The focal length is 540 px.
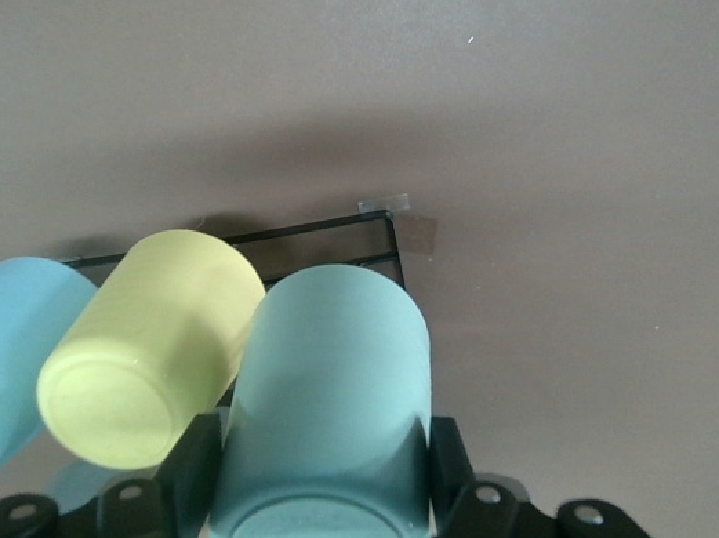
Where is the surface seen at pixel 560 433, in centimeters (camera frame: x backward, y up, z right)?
(-38.1, -11.7, 14.3)

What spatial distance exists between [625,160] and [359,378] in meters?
0.249

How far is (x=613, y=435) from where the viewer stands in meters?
0.380

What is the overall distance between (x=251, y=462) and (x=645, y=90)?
0.953ft

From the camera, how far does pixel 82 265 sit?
340 mm

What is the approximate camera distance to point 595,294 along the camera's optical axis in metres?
0.341

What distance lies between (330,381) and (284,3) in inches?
9.00

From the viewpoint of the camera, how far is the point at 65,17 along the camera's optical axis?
0.950 feet

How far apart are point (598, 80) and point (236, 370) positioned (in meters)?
0.247

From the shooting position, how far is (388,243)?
0.331 metres

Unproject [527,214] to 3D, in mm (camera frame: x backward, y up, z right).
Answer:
(-323, 33, 103)

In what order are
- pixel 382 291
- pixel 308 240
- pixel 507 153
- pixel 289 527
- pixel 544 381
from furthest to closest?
1. pixel 544 381
2. pixel 308 240
3. pixel 507 153
4. pixel 382 291
5. pixel 289 527

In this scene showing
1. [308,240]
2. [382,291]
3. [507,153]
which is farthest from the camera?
[308,240]

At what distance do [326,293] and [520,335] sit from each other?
0.220 meters

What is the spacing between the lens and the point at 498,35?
286mm

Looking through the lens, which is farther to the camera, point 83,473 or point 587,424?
point 587,424

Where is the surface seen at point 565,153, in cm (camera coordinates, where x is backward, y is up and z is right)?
(-30.9, 6.8, 12.1)

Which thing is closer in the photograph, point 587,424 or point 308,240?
point 308,240

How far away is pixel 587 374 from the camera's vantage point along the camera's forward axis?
0.363 metres

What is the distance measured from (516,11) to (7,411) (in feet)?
0.991

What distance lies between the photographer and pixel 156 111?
307 mm

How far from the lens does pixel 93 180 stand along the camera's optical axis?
12.73 inches

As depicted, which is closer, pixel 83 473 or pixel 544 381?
pixel 83 473
